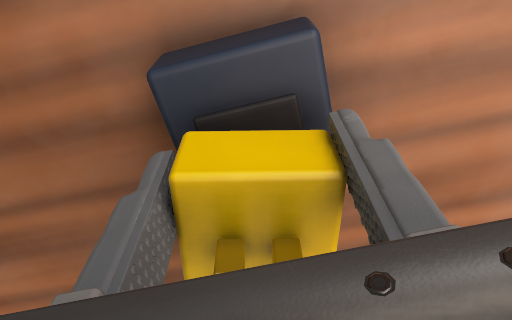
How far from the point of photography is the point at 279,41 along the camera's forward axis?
154 millimetres

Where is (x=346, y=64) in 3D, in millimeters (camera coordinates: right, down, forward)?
(49, -51, 194)

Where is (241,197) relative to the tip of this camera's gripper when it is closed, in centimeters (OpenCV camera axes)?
(-0.4, 1.6, -3.1)

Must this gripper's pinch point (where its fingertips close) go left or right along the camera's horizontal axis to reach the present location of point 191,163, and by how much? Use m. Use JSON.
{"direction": "left", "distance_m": 0.021}

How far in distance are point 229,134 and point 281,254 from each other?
5.0 cm

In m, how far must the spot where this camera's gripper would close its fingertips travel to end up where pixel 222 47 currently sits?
0.050

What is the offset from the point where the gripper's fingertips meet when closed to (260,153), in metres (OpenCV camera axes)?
(0.002, 0.001, -0.024)

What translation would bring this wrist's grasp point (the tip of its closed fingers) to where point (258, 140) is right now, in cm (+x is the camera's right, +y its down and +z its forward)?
(0.2, -0.4, -1.5)

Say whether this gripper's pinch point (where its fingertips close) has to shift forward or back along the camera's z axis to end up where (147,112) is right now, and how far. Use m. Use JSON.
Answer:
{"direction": "forward", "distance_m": 0.054}

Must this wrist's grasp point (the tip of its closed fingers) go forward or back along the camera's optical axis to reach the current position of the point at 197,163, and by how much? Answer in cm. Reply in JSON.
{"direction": "back", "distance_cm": 2.9}

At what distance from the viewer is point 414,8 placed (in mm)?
180

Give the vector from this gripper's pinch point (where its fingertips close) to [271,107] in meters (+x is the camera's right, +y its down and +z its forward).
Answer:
(0.008, -0.020, 0.011)

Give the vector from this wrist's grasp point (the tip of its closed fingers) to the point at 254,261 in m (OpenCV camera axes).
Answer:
(0.000, 0.042, -0.016)

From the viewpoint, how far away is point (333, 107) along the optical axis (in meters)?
0.206

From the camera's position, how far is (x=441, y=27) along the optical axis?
18.5 centimetres

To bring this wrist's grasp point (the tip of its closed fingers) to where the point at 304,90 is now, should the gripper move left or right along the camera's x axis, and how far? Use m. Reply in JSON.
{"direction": "right", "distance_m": 0.023}

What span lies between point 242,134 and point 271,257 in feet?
0.159

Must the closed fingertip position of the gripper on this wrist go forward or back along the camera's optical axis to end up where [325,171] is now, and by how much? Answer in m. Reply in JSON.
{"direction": "back", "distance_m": 0.034}

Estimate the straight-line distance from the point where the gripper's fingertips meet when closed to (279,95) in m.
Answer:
0.031

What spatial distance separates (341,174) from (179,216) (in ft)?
0.187
